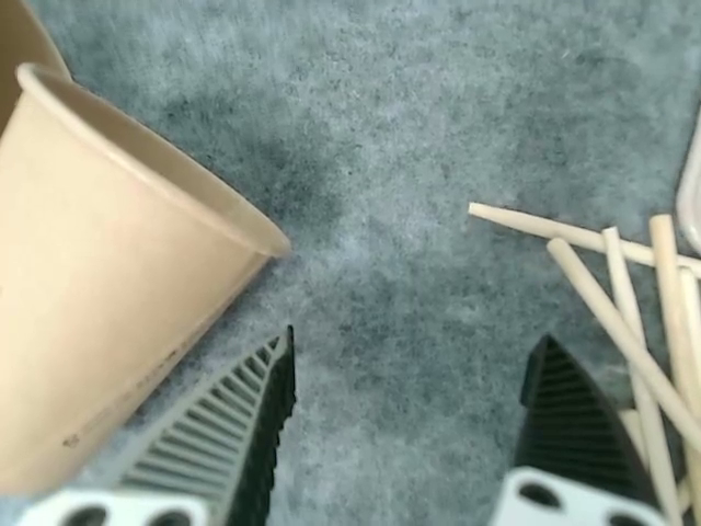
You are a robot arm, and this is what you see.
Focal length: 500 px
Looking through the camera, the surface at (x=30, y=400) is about 0.100m away.
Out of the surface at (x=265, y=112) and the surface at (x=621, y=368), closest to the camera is the surface at (x=621, y=368).
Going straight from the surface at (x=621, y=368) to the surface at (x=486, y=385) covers 0.039m.
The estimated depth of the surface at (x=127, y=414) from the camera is 0.118m.
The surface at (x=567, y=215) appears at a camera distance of 0.158m.
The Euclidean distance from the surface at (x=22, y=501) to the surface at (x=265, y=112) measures 0.145m.
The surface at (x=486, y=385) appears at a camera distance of 0.151m.
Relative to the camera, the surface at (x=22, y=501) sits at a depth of 0.150m.
